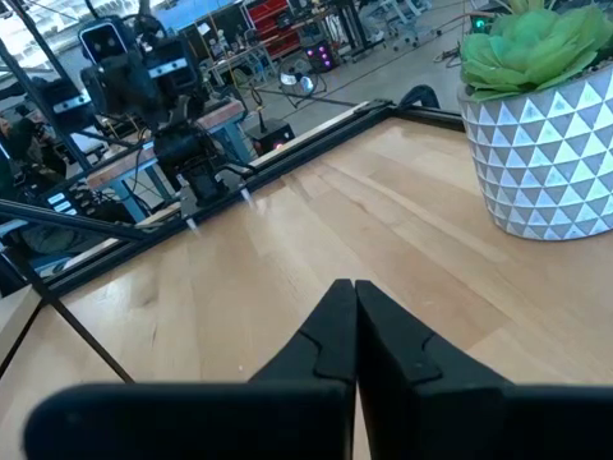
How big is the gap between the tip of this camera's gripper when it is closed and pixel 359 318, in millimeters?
26

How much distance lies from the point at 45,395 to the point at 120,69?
1.241ft

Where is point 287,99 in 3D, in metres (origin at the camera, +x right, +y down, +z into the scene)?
(-0.175, -1.261, 3.995)

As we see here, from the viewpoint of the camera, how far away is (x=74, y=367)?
49.6 centimetres

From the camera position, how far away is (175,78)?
532 mm

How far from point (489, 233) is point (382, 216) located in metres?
0.135

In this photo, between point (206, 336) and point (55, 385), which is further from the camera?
point (55, 385)

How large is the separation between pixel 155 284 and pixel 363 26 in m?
4.574

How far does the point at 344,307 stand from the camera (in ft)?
0.282

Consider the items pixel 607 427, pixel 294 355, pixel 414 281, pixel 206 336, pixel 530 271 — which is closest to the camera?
pixel 607 427

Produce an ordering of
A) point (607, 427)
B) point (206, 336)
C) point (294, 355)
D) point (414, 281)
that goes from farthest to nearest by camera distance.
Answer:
point (206, 336) → point (414, 281) → point (294, 355) → point (607, 427)

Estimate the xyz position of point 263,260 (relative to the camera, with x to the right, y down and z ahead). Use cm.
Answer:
(-5.3, 3.7, 51.7)

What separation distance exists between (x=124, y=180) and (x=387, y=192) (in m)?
1.703

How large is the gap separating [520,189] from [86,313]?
1.938ft

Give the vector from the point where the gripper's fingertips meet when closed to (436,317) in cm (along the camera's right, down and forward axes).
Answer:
(8.7, 5.0, 20.9)

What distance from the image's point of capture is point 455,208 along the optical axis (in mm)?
431

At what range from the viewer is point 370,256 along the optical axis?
0.425m

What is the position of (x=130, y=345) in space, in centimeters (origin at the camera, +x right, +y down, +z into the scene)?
(-20.2, 13.3, 48.3)

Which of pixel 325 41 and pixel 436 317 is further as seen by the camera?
pixel 325 41

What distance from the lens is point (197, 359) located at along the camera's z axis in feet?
1.325

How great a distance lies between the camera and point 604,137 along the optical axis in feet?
0.893

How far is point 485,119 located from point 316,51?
436.1 cm

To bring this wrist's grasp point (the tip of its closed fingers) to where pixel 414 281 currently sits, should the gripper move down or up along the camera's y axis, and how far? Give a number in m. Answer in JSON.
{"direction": "down", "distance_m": 0.027}

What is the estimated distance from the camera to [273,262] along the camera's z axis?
0.500 metres

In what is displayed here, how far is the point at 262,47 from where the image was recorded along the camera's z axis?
4.077m

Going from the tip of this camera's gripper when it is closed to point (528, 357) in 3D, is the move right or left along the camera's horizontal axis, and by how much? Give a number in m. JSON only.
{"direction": "right", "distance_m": 0.127}

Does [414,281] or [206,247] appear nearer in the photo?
[414,281]
